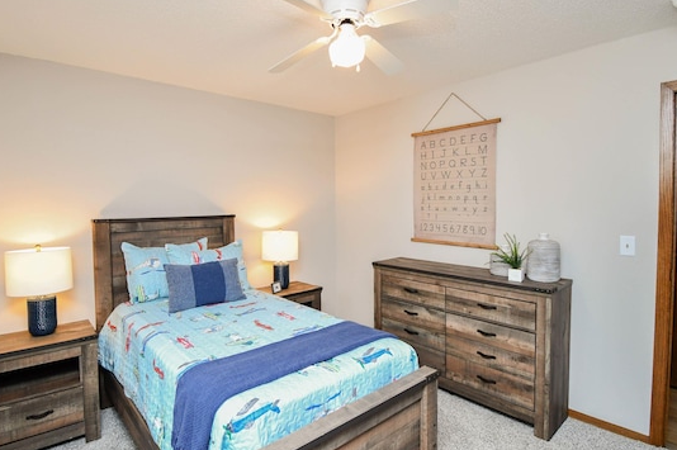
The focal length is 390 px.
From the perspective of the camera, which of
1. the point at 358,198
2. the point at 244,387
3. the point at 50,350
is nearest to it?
the point at 244,387

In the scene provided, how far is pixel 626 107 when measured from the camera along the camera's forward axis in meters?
2.48

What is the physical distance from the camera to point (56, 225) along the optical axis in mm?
2725

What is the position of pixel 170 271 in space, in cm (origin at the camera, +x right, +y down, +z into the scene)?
(-121, 33, 274)

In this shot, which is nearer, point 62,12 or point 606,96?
point 62,12

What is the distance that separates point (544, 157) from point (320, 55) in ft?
5.85

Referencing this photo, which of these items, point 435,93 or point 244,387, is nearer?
point 244,387

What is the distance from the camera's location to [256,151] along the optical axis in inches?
151

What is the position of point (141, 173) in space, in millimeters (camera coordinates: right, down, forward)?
(-1623, -429, 3117)

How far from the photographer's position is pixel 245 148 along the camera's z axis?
3.75 meters

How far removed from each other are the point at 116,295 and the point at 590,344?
3444 millimetres

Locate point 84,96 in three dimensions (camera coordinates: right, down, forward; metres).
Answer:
(-1.91, -0.96, 2.82)

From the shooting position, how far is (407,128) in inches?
147

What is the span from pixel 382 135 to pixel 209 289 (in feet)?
7.56

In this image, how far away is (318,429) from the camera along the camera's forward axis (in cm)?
149

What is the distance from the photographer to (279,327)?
2331 millimetres

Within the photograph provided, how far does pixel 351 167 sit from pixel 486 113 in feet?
5.30

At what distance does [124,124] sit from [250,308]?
5.85 ft

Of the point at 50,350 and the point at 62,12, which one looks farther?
the point at 50,350

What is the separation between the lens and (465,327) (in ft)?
9.43

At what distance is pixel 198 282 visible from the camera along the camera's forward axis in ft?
9.08

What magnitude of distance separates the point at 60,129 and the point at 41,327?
1.38m

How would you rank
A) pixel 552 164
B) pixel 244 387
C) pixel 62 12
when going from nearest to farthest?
pixel 244 387 < pixel 62 12 < pixel 552 164
